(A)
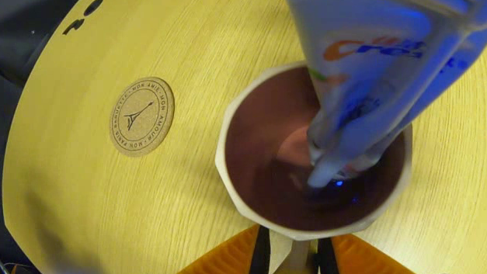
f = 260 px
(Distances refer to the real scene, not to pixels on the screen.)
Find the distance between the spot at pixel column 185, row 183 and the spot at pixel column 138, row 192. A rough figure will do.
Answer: 6 cm
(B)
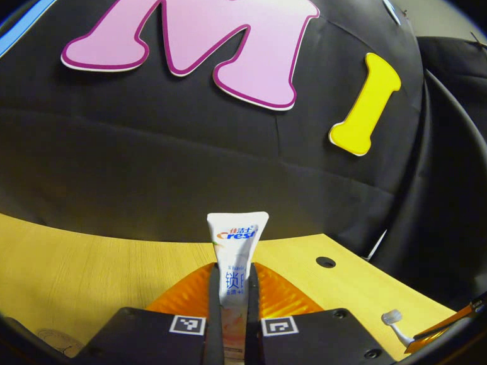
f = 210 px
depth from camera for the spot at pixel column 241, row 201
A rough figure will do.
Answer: 37 cm
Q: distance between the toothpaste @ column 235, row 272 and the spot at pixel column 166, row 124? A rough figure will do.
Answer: 23 cm
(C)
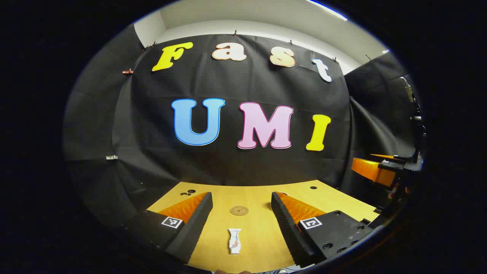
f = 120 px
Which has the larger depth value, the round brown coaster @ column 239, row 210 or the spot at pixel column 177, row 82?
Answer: the spot at pixel column 177, row 82
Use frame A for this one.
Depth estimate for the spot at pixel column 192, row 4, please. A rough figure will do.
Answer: 27 cm
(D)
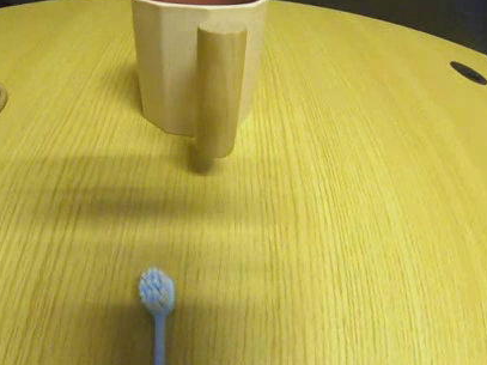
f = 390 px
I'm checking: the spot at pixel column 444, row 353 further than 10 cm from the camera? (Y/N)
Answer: Y
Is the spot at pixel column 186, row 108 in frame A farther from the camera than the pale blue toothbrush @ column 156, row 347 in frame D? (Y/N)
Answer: Y
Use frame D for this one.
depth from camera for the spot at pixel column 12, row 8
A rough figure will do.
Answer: 44 cm
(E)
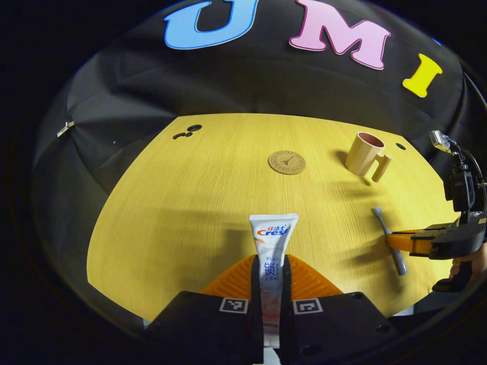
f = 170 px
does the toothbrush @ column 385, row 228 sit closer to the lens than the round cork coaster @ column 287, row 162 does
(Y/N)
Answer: Y
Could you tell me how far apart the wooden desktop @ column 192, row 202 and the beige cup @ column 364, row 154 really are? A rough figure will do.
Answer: 39 cm
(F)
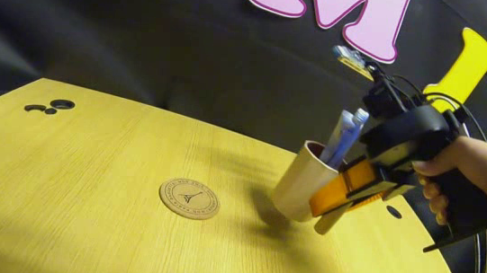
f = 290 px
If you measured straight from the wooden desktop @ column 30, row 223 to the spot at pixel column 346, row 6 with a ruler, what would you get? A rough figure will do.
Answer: 69 cm
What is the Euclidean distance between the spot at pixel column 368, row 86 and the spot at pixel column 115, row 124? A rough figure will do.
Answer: 56 cm
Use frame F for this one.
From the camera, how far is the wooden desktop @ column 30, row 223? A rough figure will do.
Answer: 23 cm
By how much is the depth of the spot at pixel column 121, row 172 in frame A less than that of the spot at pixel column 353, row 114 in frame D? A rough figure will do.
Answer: 5 cm
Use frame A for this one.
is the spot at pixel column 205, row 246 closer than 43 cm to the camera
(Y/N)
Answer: Y
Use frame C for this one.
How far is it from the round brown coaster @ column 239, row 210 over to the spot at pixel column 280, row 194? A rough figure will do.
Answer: 48 cm
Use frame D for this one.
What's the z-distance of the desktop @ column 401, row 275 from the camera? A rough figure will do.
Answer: 19 cm
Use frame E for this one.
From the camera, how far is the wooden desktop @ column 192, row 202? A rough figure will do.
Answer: 30 cm
